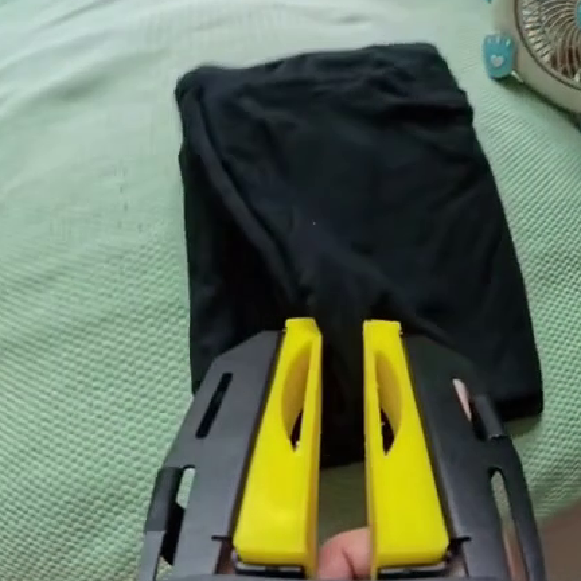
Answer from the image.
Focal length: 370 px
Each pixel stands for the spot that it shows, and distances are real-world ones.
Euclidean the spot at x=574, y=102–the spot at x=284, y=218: 455 mm.
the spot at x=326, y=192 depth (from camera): 283 mm.
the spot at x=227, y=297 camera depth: 263 mm.
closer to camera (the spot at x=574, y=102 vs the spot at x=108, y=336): The spot at x=108, y=336.
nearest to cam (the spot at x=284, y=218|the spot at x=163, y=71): The spot at x=284, y=218.
